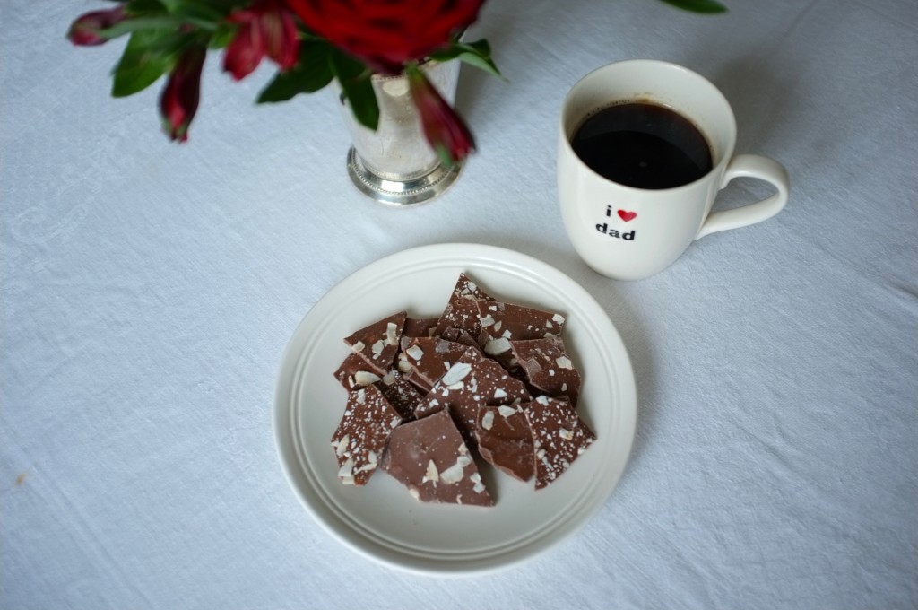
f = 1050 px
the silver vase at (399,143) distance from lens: 58.4 cm
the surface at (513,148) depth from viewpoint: 63.6 cm
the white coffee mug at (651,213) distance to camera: 52.2 cm
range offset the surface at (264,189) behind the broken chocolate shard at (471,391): 9.9 cm
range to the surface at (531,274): 57.4 cm
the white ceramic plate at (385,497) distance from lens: 52.2 cm
